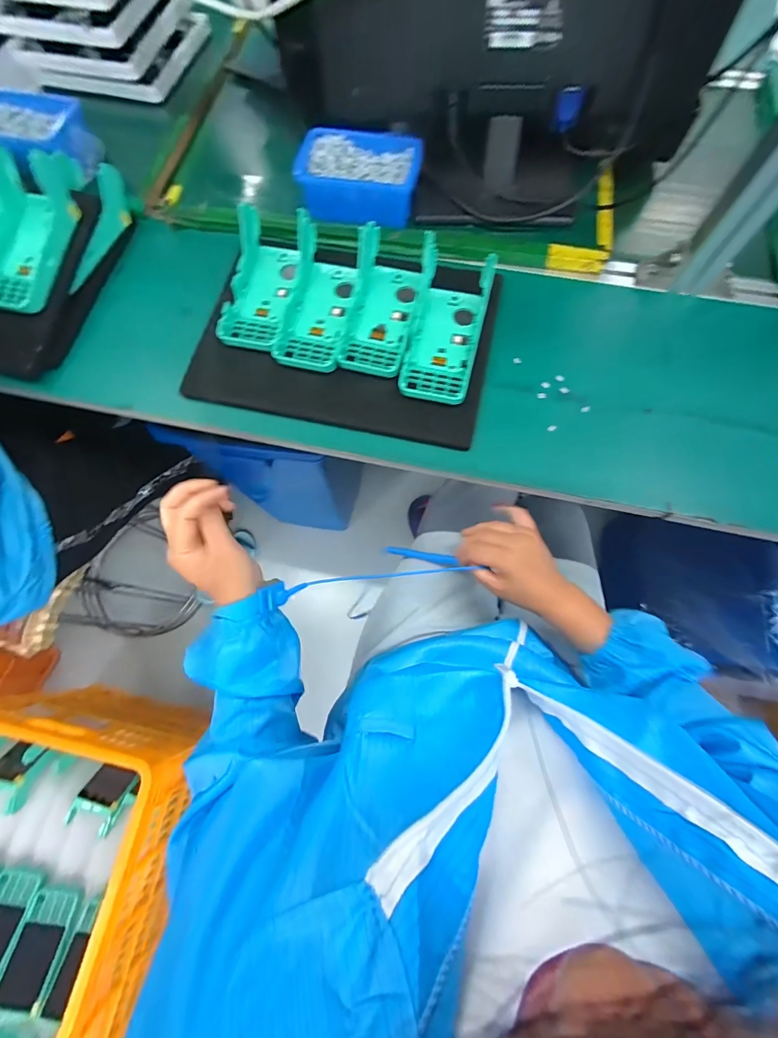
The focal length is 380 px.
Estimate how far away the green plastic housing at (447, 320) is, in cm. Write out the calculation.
Opposite edges: (492, 253), (454, 406)
Physical size ≈ 17.9 cm
Apparent size = √((492 − 454)² + (406 − 253)²) = 158 px
Distance = focal length × physical size ÷ apparent size = 380 × 17.9 ÷ 158 = 43.1 cm
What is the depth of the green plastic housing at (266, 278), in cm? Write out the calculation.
Opposite edges: (299, 210), (273, 347)
Physical size ≈ 16.7 cm
Apparent size = √((299 − 273)² + (347 − 210)²) = 139 px
Distance = focal length × physical size ÷ apparent size = 380 × 16.7 ÷ 139 = 45.7 cm
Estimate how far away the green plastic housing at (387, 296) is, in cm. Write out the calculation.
Opposite edges: (426, 231), (373, 376)
Physical size ≈ 17.8 cm
Apparent size = √((426 − 373)² + (376 − 231)²) = 154 px
Distance = focal length × physical size ÷ apparent size = 380 × 17.8 ÷ 154 = 43.9 cm
